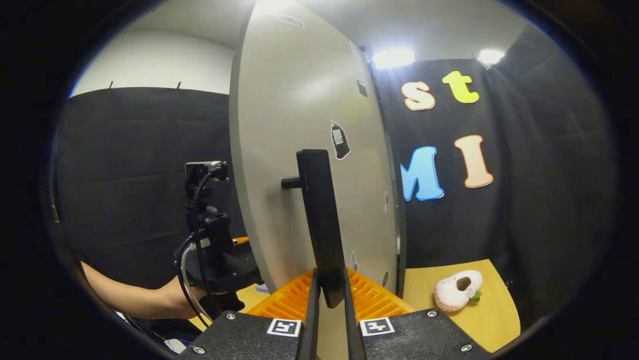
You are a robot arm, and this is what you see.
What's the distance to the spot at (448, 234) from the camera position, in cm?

76.3 cm.

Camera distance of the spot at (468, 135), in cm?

77.0 cm.

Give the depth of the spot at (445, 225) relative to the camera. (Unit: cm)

77.9 cm.

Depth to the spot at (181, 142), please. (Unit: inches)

35.1 in.

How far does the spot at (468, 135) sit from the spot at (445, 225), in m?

0.568 m.

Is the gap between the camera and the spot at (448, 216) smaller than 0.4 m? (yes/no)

No.

